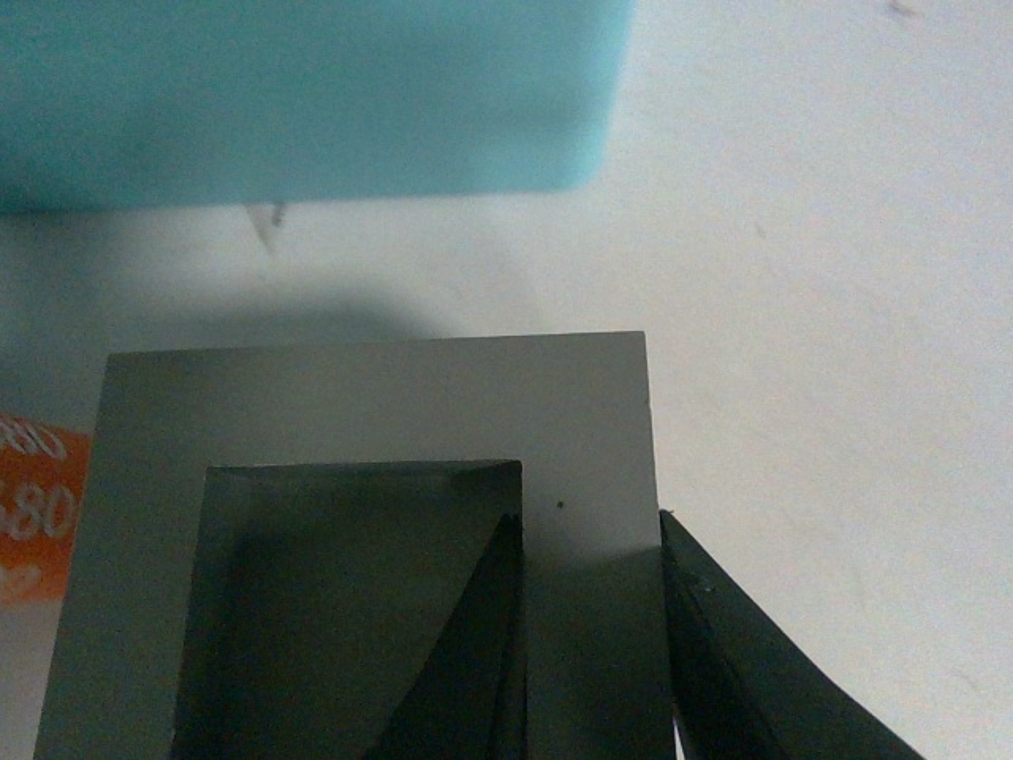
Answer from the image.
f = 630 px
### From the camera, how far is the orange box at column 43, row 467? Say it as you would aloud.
fourteen centimetres

